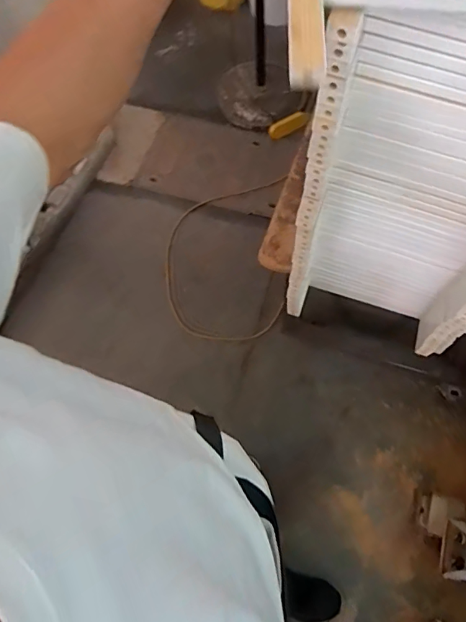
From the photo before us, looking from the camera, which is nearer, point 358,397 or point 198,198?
point 358,397

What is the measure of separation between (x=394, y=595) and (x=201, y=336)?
3.258 ft

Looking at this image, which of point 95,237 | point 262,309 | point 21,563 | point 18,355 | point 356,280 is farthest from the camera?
point 95,237

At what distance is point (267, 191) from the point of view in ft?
6.106

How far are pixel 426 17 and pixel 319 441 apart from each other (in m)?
1.373

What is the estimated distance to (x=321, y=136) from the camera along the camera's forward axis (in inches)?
16.13

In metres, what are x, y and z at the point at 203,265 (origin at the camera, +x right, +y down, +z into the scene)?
(-0.103, -0.197, 1.781)

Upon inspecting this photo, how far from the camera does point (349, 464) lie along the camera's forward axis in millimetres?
1481

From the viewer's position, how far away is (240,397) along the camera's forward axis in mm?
1570

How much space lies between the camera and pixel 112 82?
1.242 ft

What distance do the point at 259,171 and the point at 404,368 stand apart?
1037mm

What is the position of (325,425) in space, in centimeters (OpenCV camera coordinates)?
(32.3, 36.8, 152.1)

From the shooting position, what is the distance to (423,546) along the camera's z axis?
137.6 centimetres

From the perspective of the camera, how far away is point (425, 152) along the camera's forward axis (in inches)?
18.60

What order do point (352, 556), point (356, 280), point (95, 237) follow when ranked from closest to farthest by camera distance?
1. point (356, 280)
2. point (352, 556)
3. point (95, 237)

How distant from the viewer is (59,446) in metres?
0.259

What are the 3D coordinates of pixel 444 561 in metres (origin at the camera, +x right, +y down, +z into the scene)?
(0.576, 0.657, 1.215)

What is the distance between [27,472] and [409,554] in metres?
1.480

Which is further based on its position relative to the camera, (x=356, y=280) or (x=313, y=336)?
(x=313, y=336)

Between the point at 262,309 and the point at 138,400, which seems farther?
the point at 262,309

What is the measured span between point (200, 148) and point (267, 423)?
1.276m

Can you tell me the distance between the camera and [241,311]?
167.6 cm

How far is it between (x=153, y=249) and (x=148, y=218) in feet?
0.501
